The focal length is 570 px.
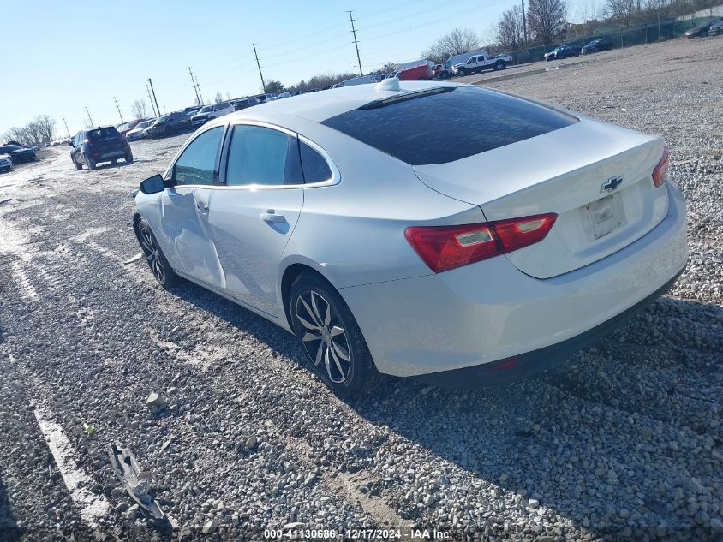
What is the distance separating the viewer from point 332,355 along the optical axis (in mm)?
3401

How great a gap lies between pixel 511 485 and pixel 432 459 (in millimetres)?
430

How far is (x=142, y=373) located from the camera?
428cm

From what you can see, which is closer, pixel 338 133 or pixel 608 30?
pixel 338 133

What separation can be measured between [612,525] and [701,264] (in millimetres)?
2767

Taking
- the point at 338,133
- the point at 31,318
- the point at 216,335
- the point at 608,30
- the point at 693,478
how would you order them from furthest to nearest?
the point at 608,30 → the point at 31,318 → the point at 216,335 → the point at 338,133 → the point at 693,478

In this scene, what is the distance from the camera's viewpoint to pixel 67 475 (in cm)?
325

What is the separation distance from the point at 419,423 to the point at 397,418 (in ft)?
0.46

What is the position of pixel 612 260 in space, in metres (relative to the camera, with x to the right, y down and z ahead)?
(1.19, -0.05, 2.72)

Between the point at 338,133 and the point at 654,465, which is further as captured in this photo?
the point at 338,133

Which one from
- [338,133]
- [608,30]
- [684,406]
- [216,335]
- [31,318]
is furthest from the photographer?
[608,30]

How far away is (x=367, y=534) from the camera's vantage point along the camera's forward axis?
2459 mm

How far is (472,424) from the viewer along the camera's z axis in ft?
9.94

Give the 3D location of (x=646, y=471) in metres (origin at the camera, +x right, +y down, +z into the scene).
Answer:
(1.23, 0.87, 2.47)

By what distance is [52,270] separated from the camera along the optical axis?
309 inches

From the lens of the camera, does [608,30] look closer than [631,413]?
No

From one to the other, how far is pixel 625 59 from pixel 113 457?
36.8m

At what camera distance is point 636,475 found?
246 centimetres

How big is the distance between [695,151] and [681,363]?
5360mm

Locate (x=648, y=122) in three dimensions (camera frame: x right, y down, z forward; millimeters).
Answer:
(5121, -2664, 10222)

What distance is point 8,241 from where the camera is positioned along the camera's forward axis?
35.2 feet

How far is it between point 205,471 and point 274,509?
57 cm

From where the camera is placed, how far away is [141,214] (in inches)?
234
